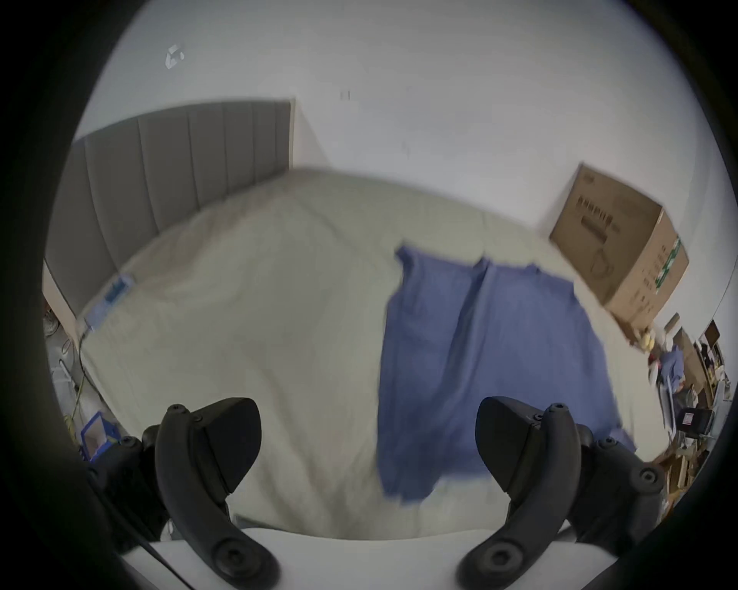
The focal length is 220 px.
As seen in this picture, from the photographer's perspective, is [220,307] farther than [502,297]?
No

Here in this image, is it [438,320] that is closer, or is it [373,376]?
[373,376]

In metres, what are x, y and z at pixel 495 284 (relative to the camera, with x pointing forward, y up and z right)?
(0.434, 0.026, 0.279)

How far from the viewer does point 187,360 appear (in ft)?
0.711

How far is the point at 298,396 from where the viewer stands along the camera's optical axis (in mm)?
225

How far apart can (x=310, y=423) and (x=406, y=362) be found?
14.5 centimetres

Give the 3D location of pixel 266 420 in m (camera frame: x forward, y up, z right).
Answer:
(0.195, -0.136, -0.111)

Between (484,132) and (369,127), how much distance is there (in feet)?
1.789

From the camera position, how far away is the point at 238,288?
0.324 metres

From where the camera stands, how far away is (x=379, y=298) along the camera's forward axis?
0.359 meters

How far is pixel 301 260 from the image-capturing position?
0.402m

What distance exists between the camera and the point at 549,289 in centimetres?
47.2

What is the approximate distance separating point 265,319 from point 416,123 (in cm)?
102.7

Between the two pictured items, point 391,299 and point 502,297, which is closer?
point 391,299

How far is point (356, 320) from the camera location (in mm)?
319

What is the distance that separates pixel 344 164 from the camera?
38.51 inches

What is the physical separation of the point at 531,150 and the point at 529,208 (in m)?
0.319

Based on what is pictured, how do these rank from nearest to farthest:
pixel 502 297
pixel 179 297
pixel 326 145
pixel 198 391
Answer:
pixel 198 391, pixel 179 297, pixel 502 297, pixel 326 145

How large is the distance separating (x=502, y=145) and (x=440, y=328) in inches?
40.02

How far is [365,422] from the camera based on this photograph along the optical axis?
216mm

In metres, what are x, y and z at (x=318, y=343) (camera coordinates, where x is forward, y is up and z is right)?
(0.281, -0.063, -0.067)

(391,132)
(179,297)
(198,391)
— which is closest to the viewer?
(198,391)

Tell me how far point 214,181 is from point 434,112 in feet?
3.082
